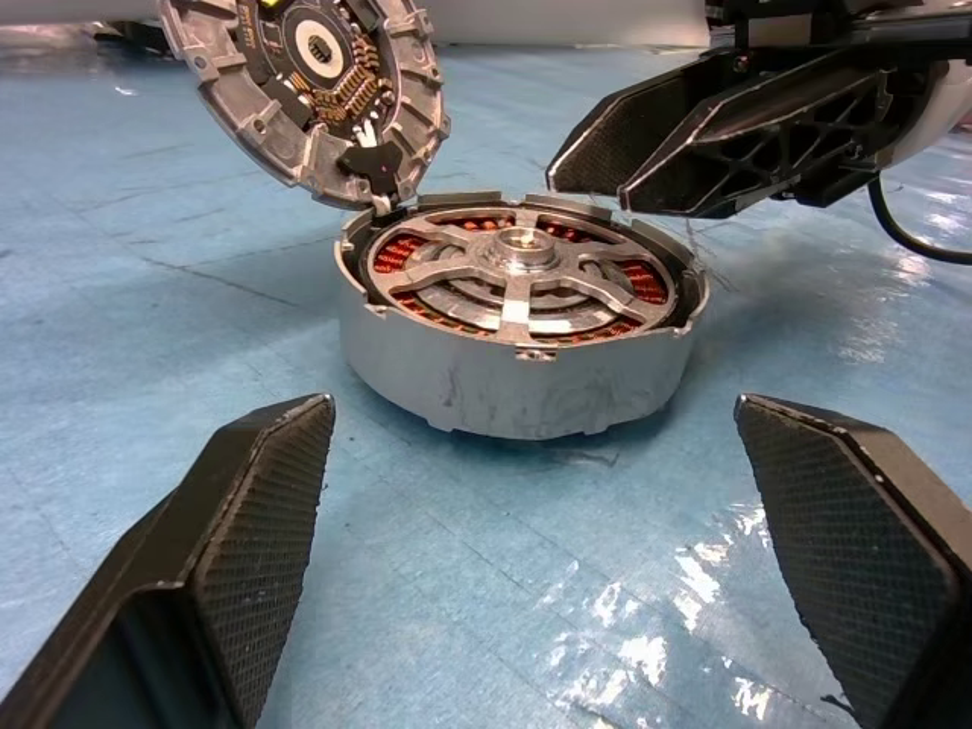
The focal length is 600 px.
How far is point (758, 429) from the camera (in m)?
0.093
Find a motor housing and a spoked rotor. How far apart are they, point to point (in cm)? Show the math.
Motor housing: at (511, 374), depth ≈ 12.0 cm
Spoked rotor: at (520, 277), depth ≈ 14.7 cm
Difference across the image ≈ 2.4 cm
Depth difference = 14.7 − 12.0 = 2.7 cm
Distance = √(difference across the image² + depth difference²) = √(2.4² + 2.7²) = 3.6 cm
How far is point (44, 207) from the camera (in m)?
0.221
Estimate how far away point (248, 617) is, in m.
0.069
